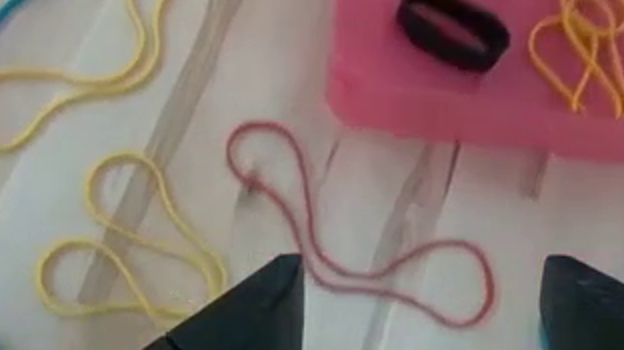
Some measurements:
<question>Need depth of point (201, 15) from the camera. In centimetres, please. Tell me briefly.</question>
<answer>Point (201, 15) sits 30.0 centimetres from the camera.</answer>
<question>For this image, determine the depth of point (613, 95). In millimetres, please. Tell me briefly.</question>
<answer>Measured from the camera, point (613, 95) is 317 millimetres away.</answer>
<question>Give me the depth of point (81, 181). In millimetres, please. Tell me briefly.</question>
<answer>Relative to the camera, point (81, 181) sits at a depth of 273 millimetres.</answer>
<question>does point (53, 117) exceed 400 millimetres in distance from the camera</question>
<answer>nope</answer>
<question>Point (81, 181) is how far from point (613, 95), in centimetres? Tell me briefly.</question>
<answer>The distance of point (613, 95) from point (81, 181) is about 25.5 centimetres.</answer>
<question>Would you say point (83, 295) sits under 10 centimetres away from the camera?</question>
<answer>nope</answer>
